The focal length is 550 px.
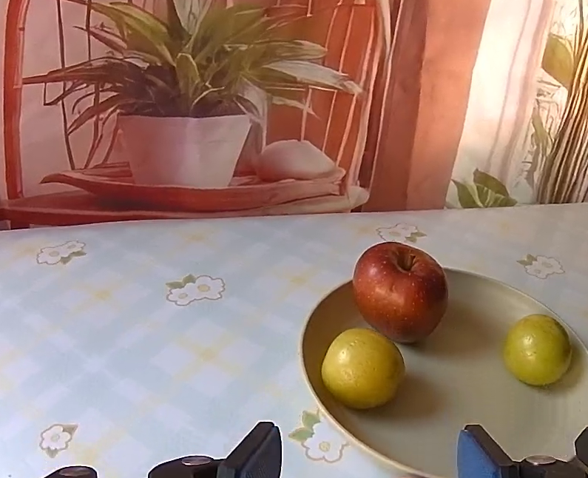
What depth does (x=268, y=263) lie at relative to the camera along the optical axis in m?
0.456

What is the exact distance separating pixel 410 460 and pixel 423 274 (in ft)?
0.389

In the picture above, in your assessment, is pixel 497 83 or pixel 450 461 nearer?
pixel 450 461

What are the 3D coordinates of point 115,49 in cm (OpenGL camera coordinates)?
(-18.2, 19.2, -51.7)

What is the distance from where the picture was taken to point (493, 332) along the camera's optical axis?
37.8 cm

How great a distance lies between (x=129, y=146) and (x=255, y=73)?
0.501 ft

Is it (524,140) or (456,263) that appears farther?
(524,140)

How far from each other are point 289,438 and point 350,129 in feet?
1.295

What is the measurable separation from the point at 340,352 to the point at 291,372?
57 mm

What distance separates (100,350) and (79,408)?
0.173 ft

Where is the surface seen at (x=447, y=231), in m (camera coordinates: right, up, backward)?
(0.146, 0.008, -0.520)

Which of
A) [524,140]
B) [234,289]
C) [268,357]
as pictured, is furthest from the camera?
[524,140]

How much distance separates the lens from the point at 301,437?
0.987 ft

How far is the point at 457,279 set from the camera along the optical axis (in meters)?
0.405

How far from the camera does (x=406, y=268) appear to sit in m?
0.354

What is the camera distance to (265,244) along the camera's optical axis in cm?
48.1

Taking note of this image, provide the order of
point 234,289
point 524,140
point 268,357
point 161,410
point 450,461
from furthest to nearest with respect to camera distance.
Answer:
point 524,140
point 234,289
point 268,357
point 161,410
point 450,461

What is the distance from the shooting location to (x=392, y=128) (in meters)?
0.624

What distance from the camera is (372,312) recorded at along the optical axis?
0.350 m

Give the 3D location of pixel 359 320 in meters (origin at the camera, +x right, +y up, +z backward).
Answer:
(0.045, -0.056, -0.378)

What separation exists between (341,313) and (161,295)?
13.8 centimetres

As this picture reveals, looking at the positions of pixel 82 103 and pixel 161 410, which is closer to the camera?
pixel 161 410

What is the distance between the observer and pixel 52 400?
1.026 feet
